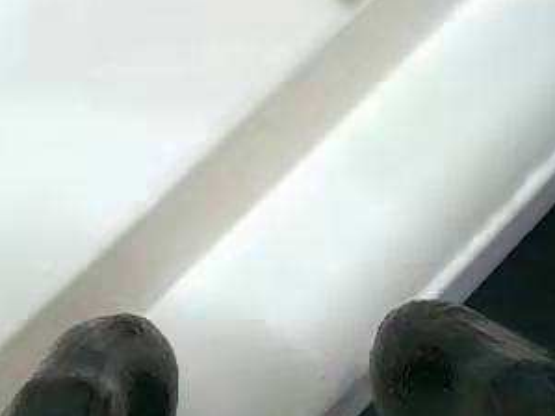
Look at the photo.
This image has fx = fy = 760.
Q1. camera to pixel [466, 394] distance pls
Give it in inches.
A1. 3.1 inches

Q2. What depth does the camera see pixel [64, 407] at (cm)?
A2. 6.7 centimeters

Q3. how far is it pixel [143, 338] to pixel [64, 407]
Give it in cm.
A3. 2.6 centimeters

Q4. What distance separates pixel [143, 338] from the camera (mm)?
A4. 93 millimeters

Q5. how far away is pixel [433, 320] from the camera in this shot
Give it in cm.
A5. 9.3 centimeters

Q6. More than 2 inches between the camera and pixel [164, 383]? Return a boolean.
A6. true

